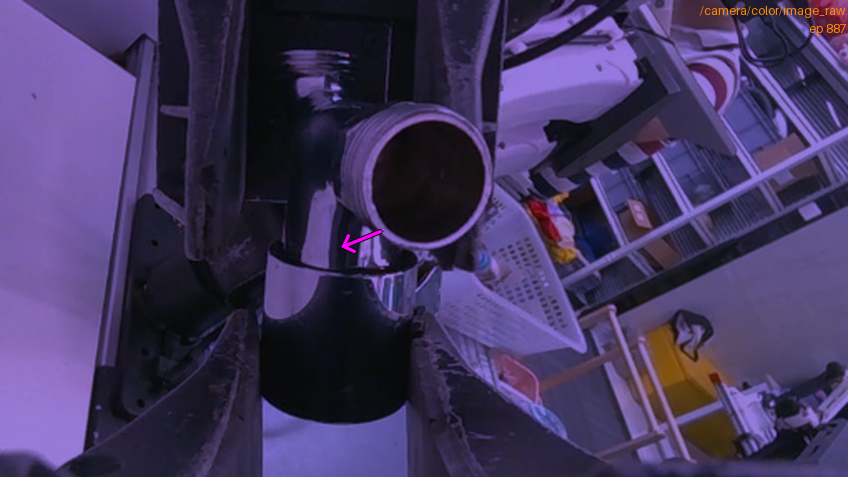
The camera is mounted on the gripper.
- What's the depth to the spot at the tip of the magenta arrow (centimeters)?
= 11.9
